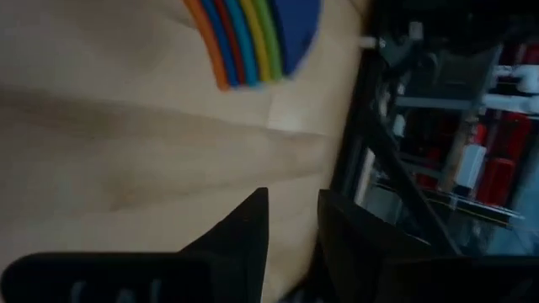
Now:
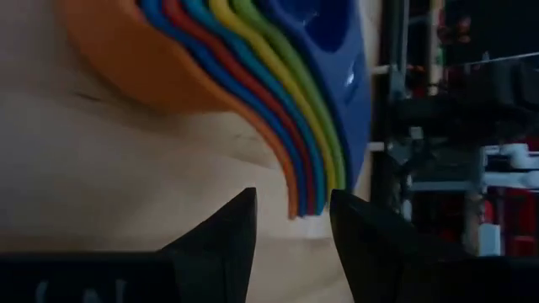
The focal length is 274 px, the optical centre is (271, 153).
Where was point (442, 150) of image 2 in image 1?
[439, 52]
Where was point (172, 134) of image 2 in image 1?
out of view
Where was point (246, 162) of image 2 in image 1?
[185, 26]
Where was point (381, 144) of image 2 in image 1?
[373, 40]
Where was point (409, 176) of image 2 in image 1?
[401, 83]
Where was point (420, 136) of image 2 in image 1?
[420, 36]
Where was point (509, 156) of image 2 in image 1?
[520, 79]
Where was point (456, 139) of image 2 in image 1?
[458, 38]
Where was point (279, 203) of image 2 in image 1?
hidden
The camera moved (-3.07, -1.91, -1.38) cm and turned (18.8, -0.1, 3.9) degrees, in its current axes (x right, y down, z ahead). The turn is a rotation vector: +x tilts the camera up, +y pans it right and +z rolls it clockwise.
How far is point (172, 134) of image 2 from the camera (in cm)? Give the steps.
Match in image 1: out of view, so can't triangulate
Depth ≈ 12.3 cm
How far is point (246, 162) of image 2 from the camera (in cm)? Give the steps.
Match in image 1: (185, 26)
Lens distortion: small
With the camera's turn undone = (185, 26) rotated by (-18.8, 0.1, -3.9) degrees = (188, 129)
Parallax in x = 188 − 246 = -58 px
Pixels from centre = 188 − 271 = -83 px
Depth = (focal length × move right − pixels from centre × move ahead) / parallax = (274 × (-3.07) − (-83) × (-1.38)) / (-58) = (-841.18 − 114.54) / (-58) = -955.72 / (-58) = 16.5 cm
